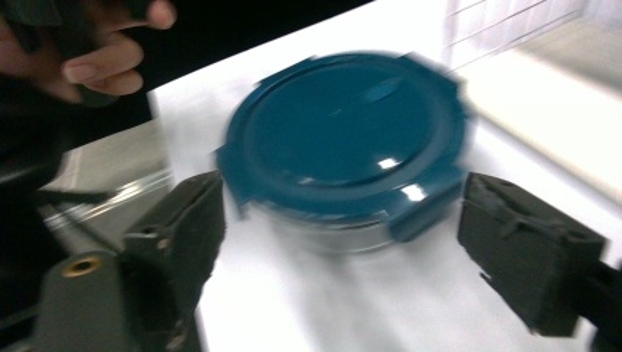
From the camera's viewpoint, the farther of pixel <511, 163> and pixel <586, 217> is pixel <511, 163>.
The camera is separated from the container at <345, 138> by 17.6cm.
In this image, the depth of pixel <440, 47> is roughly 33.8cm.
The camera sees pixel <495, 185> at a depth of 7.9cm.
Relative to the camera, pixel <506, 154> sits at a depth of 23.0cm.
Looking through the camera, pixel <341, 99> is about 19.9cm away.
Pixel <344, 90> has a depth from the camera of 20.4cm.
